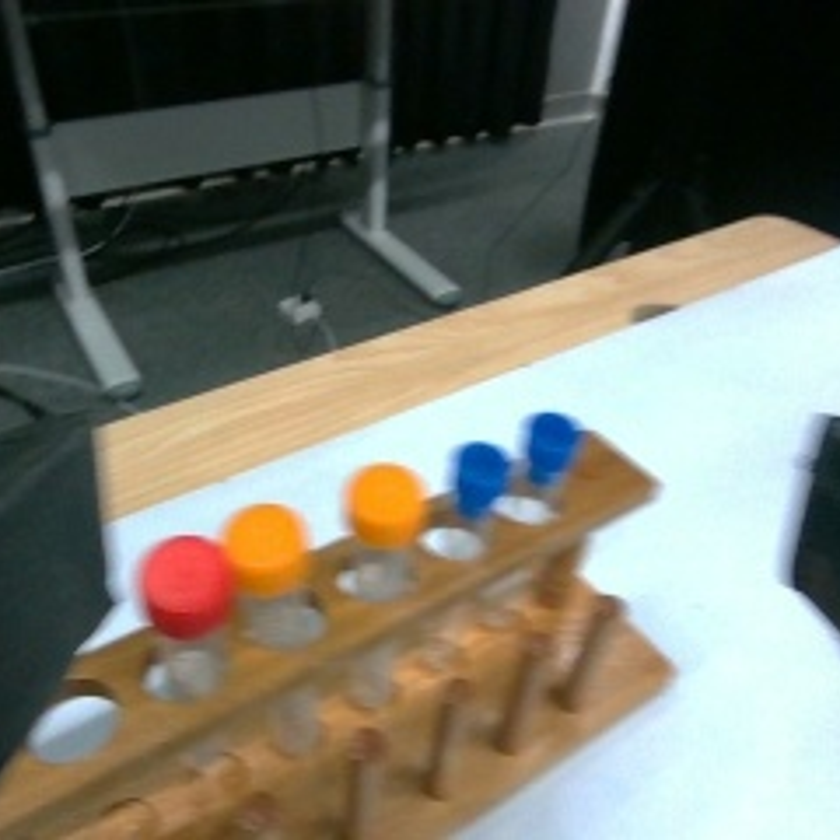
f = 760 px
the red cap at (183,568) breadth (centimetres): 1.9
the red cap at (183,568) distance from viewpoint (centimetres): 16.4
